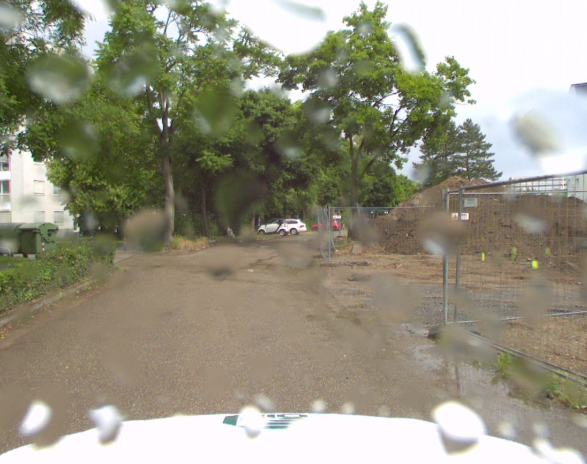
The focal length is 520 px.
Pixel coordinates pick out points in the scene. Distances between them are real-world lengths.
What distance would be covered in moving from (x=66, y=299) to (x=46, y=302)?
2.61 ft

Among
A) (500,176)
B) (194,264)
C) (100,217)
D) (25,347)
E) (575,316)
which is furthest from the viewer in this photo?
(500,176)

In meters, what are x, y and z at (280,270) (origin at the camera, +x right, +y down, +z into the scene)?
(-0.49, 1.24, 16.99)

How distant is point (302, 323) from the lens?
27.6ft

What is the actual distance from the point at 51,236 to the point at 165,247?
5.47 metres

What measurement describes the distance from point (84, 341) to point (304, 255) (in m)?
16.6

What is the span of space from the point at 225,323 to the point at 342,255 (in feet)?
44.7

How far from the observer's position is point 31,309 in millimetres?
8423

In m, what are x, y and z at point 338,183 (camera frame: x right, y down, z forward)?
(5.84, -6.64, 72.41)

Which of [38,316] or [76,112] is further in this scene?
[76,112]

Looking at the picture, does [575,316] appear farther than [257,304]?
No

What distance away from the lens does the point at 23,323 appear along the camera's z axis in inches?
305

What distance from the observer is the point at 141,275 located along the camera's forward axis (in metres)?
15.4

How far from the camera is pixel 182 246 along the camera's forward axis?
24.4 meters

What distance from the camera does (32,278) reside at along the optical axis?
880cm

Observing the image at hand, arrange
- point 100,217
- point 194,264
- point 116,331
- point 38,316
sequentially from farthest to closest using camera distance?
point 100,217
point 194,264
point 38,316
point 116,331

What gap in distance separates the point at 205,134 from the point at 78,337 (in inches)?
859

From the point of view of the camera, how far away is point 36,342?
6.75 meters

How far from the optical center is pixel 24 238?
19.7 metres

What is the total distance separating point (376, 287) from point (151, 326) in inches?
255

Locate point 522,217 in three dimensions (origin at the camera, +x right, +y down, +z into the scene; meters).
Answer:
(9.01, -0.60, 21.41)

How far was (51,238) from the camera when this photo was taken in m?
20.0

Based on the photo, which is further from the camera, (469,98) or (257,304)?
(469,98)
